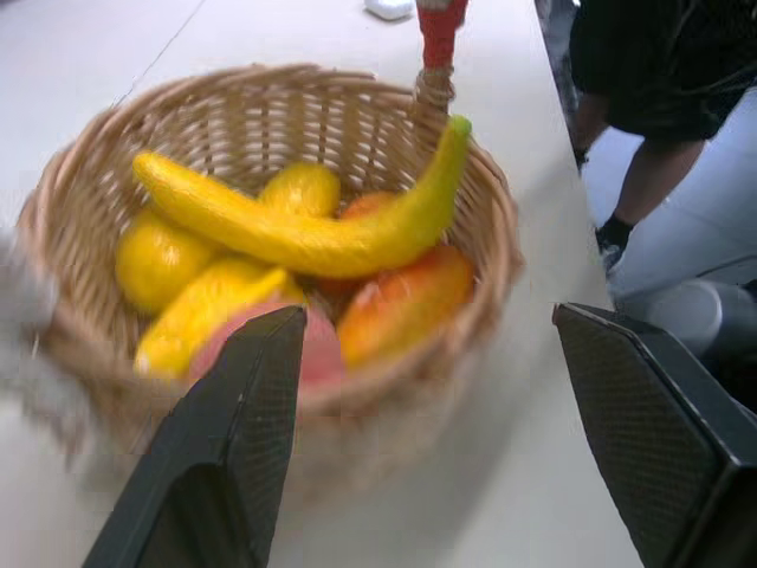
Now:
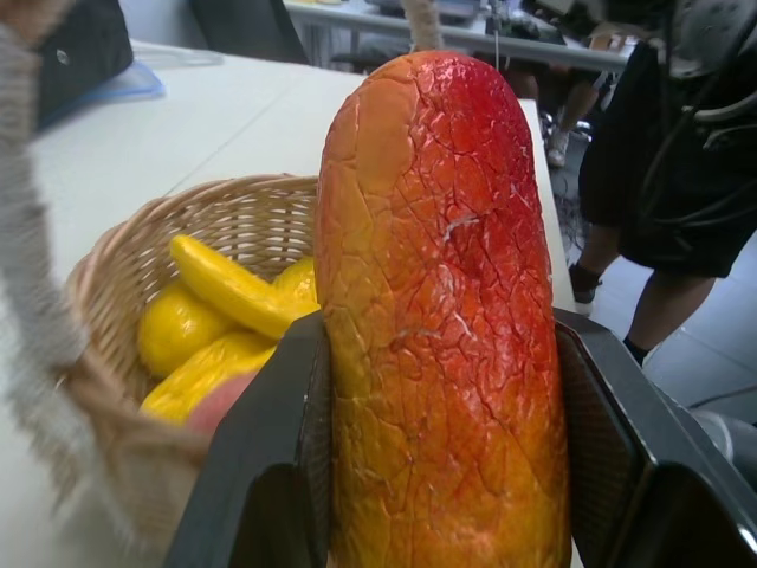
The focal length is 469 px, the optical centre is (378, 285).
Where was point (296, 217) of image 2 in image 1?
[274, 117]
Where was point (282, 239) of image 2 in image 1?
[261, 145]
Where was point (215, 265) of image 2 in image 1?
[190, 184]
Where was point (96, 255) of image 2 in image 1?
[46, 189]
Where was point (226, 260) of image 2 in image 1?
[201, 177]
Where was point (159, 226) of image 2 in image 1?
[116, 144]
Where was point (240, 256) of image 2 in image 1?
[217, 169]
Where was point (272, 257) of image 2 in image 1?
[253, 167]
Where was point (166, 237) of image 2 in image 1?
[127, 156]
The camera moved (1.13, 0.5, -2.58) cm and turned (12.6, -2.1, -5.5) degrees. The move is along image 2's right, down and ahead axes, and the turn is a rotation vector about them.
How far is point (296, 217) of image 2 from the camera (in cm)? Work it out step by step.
Match in image 1: (274, 117)
Lens distortion: small
Corrected for the turn = (274, 117) rotated by (-12.6, 2.1, 5.5) degrees = (308, 219)
Shift in x = 308 − 296 = 12 px
Pixels from centre = 308 − 378 = -70 px
Depth = (focal length × move right − pixels from centre × move ahead) ÷ shift = (469 × 1.13 − (-70) × (-2.58)) ÷ 12 = (529.97 − 180.6) ÷ 12 = 349.37 ÷ 12 = 29.1 cm
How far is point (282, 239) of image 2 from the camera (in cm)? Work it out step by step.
Match in image 1: (261, 145)
Lens distortion: small
Corrected for the turn = (261, 145) rotated by (-12.6, 2.1, 5.5) degrees = (292, 243)
Shift in x = 292 − 282 = 10 px
Pixels from centre = 292 − 378 = -86 px
Depth = (focal length × move right − pixels from centre × move ahead) ÷ shift = (469 × 1.13 − (-86) × (-2.58)) ÷ 10 = (529.97 − 221.88) ÷ 10 = 308.09 ÷ 10 = 30.8 cm
